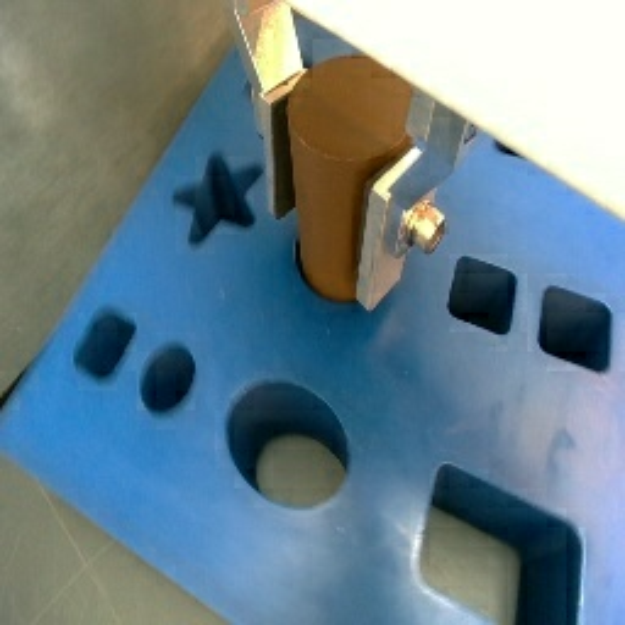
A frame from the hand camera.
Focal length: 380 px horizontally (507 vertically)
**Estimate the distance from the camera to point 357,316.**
14.9 cm

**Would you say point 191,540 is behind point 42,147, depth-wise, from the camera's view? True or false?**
false

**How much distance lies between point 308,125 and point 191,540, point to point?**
11.0 cm

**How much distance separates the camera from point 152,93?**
24.1 cm

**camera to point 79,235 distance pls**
22.2 cm

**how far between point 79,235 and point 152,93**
8.1 cm

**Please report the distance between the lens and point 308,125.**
12.8 cm

